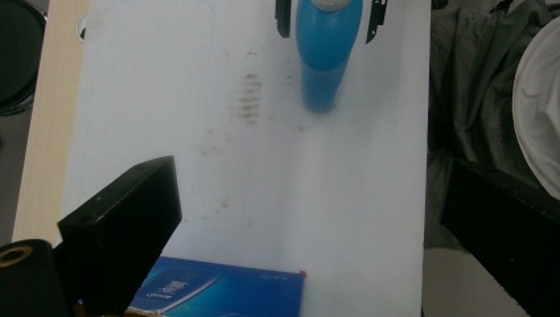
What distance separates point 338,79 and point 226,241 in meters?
0.249

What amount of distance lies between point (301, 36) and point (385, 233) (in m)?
0.259

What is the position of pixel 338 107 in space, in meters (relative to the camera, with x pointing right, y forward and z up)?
(0.078, 0.384, 0.068)

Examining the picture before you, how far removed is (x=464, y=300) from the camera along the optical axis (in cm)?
97.4

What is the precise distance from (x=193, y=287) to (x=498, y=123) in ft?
1.616

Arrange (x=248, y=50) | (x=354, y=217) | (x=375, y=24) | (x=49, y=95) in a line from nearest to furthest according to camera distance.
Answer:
(x=375, y=24), (x=354, y=217), (x=248, y=50), (x=49, y=95)

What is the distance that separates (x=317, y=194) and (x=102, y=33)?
405mm

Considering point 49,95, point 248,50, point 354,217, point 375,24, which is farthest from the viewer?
point 49,95

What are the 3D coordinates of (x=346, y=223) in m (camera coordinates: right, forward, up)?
(0.085, 0.368, -0.083)

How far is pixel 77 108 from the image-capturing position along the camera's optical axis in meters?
0.429

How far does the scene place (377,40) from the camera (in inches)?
15.27

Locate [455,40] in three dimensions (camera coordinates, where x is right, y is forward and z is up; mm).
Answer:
(289, 471, 196)

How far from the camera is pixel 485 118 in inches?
17.98

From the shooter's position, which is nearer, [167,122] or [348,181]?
[348,181]

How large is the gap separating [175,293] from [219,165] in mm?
173

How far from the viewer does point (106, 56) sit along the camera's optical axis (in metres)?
0.432

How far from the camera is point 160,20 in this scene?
1.401 ft

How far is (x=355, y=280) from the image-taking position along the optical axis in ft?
1.178

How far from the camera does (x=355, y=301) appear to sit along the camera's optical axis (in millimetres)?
356

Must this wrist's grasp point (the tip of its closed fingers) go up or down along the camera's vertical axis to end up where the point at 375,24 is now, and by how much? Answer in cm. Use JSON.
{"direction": "up", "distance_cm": 13.4}

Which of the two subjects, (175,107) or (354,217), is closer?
(354,217)

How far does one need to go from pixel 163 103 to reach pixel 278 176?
0.198 metres

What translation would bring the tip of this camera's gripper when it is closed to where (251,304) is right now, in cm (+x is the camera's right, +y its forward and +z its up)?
(-3.6, 15.3, -12.9)

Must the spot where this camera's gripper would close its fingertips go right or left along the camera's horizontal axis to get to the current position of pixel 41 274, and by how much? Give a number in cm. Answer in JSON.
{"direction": "left", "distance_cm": 5.1}

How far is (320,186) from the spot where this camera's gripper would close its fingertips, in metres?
0.268

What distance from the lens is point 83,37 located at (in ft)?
1.497

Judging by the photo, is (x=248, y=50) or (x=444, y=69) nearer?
(x=248, y=50)
